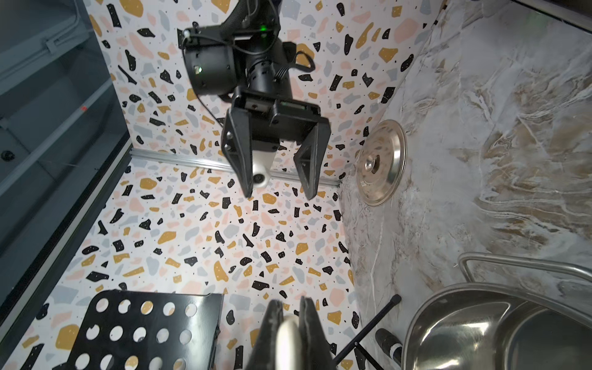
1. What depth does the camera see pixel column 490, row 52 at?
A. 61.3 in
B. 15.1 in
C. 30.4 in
B.
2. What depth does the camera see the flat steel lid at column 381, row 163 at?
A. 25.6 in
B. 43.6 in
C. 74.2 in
A.
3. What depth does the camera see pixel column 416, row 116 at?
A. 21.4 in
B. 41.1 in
A.
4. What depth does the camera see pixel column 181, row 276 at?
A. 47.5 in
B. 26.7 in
B.
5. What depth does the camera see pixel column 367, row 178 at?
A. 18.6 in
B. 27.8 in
B.
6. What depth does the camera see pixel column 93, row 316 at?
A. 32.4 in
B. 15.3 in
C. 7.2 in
B.
